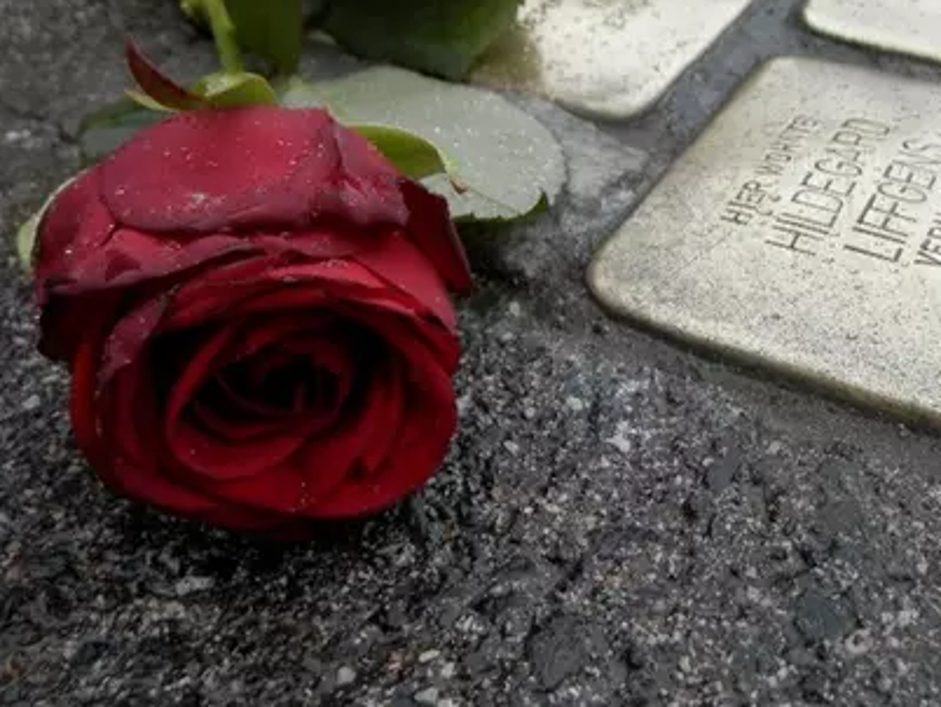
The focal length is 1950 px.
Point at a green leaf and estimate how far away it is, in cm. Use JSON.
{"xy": [455, 134], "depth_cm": 33.9}
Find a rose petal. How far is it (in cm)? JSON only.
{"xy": [246, 174], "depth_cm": 26.1}
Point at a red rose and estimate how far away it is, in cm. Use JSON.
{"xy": [256, 319], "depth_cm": 25.4}
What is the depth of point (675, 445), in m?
0.309
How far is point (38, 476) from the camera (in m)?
0.297
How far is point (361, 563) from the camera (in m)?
0.286
